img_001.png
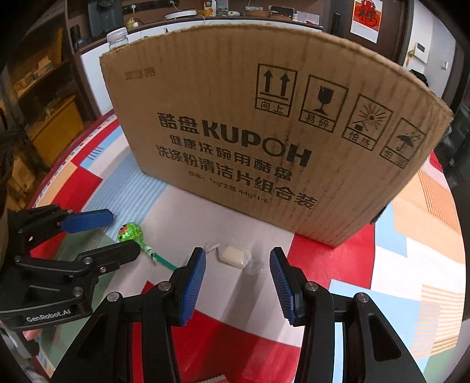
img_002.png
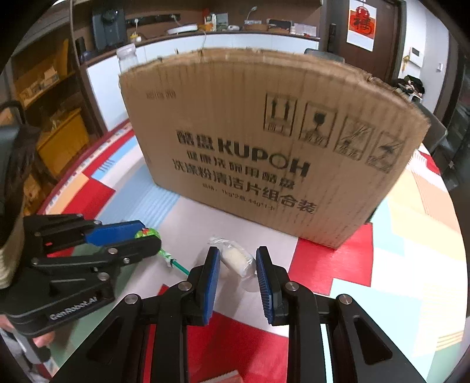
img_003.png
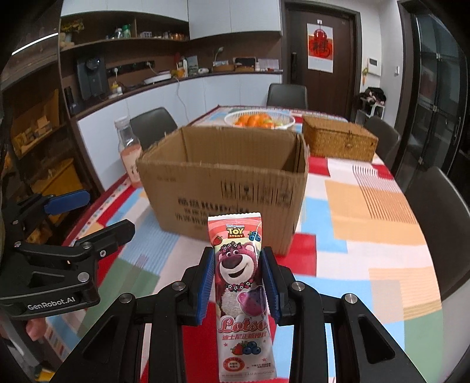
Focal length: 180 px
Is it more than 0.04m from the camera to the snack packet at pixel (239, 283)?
yes
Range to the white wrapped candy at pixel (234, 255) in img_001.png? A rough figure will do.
0.14m
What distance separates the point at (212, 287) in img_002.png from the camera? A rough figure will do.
0.08m
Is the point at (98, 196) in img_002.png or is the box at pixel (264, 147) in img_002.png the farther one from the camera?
the point at (98, 196) in img_002.png
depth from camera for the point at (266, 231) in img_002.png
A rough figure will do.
0.18m
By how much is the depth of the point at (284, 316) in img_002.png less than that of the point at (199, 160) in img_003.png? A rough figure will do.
0.30m
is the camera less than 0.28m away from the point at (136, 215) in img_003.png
no
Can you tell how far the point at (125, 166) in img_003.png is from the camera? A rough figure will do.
0.40m
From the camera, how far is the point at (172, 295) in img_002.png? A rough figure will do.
0.07m
